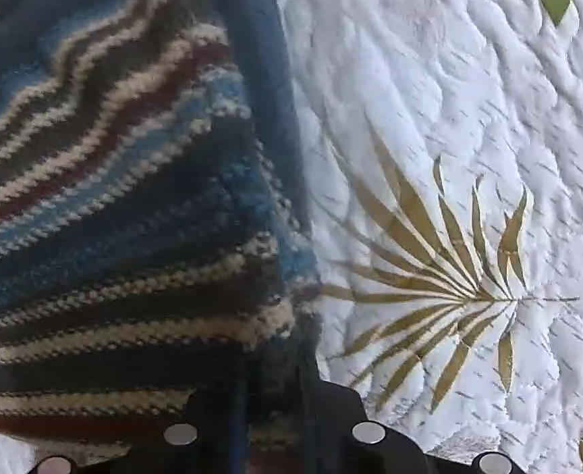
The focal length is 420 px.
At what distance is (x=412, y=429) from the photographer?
13.4cm

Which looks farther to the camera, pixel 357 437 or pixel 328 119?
pixel 328 119

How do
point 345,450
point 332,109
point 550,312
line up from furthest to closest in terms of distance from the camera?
point 332,109 > point 550,312 > point 345,450

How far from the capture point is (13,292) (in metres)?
0.171

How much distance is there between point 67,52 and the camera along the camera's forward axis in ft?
0.540

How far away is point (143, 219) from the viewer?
147 mm

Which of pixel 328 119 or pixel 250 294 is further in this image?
pixel 328 119

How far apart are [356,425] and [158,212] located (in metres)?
0.101

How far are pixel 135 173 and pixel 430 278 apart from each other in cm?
11.5

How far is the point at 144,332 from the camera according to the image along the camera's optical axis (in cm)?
15.3

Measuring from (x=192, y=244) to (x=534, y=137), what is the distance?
0.133 meters

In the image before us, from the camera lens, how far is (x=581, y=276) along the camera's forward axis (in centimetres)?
12.6

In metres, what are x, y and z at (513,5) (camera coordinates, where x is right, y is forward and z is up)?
(0.096, 0.139, 0.099)

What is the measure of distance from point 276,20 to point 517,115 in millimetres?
100

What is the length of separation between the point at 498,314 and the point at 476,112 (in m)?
0.075

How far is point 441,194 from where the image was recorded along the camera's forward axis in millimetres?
142

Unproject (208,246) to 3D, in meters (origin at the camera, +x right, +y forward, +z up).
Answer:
(-0.027, 0.133, -0.003)

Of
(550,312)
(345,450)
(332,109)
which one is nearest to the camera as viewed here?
(345,450)

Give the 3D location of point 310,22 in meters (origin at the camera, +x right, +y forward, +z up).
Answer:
(0.009, 0.160, 0.091)

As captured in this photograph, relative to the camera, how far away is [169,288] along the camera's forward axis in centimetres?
14.3

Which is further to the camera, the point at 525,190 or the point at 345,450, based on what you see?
the point at 525,190

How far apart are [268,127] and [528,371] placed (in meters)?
0.126

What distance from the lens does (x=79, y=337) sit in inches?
6.27
